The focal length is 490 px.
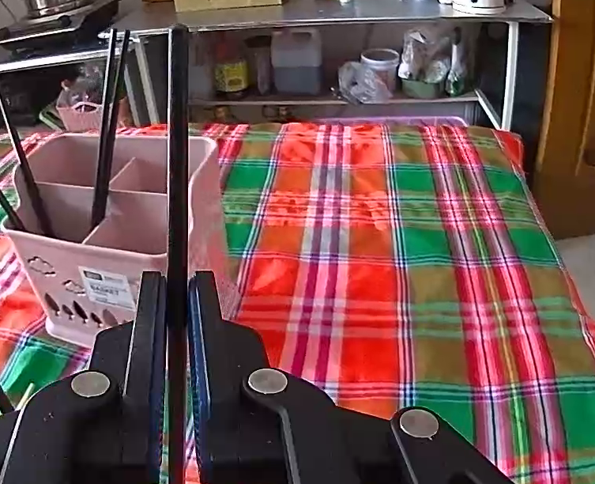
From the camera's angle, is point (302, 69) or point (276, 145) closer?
point (276, 145)

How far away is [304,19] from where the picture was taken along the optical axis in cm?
109.0

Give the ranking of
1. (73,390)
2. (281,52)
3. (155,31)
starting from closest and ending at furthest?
(73,390)
(155,31)
(281,52)

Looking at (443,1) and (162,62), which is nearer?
(443,1)

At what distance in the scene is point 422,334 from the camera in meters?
0.356

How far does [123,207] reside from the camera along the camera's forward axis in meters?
0.318

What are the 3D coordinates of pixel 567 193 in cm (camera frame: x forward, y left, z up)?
(136.8, -86.9, 11.1)

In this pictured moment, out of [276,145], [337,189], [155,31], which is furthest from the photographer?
[155,31]

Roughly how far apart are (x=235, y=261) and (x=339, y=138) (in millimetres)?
254

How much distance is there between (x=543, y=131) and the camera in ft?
4.141

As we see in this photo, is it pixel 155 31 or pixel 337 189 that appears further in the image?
pixel 155 31

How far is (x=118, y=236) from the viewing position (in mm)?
332

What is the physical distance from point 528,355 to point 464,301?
0.074 metres

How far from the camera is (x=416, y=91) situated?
4.830ft

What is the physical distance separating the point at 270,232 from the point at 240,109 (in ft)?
4.095

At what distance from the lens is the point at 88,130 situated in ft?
4.247

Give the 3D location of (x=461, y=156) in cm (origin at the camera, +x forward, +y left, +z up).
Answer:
(55.6, -20.0, 9.4)

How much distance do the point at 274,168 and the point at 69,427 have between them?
50.7 cm

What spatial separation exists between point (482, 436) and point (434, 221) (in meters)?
0.233

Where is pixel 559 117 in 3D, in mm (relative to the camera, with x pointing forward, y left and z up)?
(1216, -768, 307)

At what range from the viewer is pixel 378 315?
0.376m

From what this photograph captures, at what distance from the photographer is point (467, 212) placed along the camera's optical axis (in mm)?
474

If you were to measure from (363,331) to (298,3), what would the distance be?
1.136m
